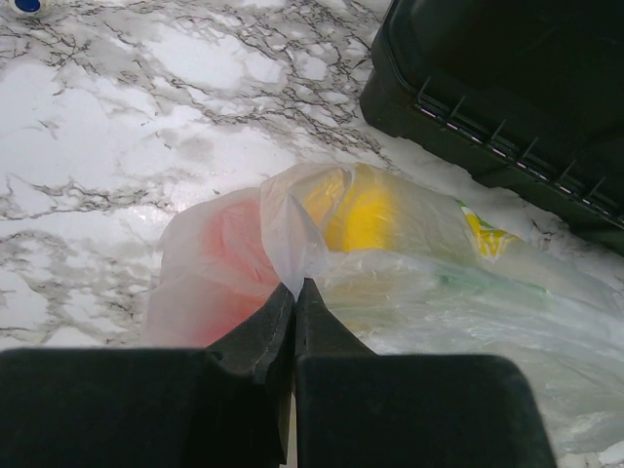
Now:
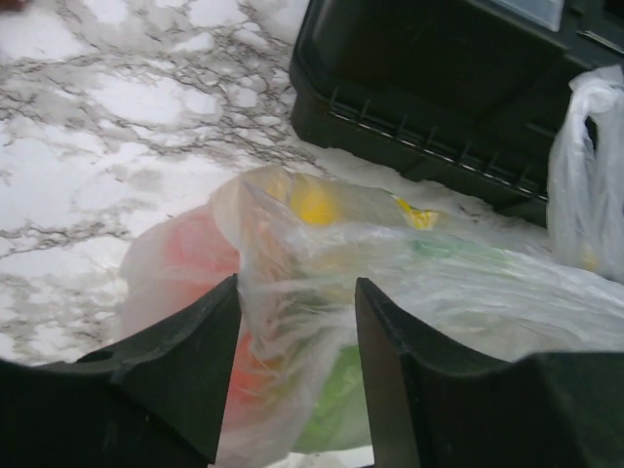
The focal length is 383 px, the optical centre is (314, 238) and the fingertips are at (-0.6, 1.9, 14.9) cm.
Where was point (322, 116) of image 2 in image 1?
[404, 108]
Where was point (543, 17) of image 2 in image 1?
out of view
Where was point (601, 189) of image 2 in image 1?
out of view
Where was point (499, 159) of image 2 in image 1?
[605, 185]
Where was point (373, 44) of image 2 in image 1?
[491, 33]
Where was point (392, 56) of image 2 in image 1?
[510, 50]
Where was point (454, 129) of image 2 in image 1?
[560, 144]
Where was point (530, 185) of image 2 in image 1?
out of view
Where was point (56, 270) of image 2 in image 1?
[94, 235]
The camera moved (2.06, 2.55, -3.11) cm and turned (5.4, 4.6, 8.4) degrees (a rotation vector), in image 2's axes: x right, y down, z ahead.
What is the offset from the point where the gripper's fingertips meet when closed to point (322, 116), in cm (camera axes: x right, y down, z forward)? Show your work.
Match in image 1: (404, 108)
Lens distortion: small
Without the rotation = (404, 108) rotated by (-5.4, -4.6, -8.4) degrees = (354, 140)
Shift in x = 354 − 322 = 32 px
Pixels from centre = 354 − 314 = 40 px
Depth = (focal length × move right − pixels from centre × move ahead) / shift = (383 × 2.06 − 40 × (-3.11)) / 32 = (788.98 − (-124.4)) / 32 = 913.38 / 32 = 28.5 cm
Right of the camera = (x − centre x) × depth / focal length = (322 − 314) × 28.5 / 383 = 0.6 cm
Down from the camera = (y − centre y) × depth / focal length = (116 − 238) × 28.5 / 383 = -9.1 cm
From the fingertips = (right, down, depth) − fingertips = (0.6, -9.1, 28.5) − (-0.6, 1.9, 14.9) = (1.2, -11.0, 13.6) cm
Between the fingers? no
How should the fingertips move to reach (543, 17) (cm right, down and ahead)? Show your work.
Match in image 1: out of view, so can't triangulate
Depth ≈ 21.3 cm
Right of the camera ≈ 12.9 cm
Down from the camera ≈ -12.5 cm
From the fingertips = (right, down, depth) − fingertips = (12.9, -12.5, 21.3) − (-0.6, 1.9, 14.9) = (13.5, -14.4, 6.4) cm
Between the fingers? no
